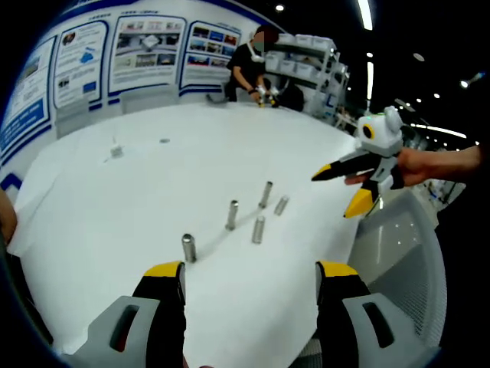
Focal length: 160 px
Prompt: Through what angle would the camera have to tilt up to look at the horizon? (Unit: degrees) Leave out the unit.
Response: 36

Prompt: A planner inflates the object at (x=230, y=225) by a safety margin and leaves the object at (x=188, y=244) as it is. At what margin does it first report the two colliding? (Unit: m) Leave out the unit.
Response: 0.07

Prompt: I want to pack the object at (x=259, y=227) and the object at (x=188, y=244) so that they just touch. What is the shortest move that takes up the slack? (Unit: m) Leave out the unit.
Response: 0.09

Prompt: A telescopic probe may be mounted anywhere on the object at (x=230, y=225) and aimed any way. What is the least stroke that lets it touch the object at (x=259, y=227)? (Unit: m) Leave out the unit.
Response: 0.03

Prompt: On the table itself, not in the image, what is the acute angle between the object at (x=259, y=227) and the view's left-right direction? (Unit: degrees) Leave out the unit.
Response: 77

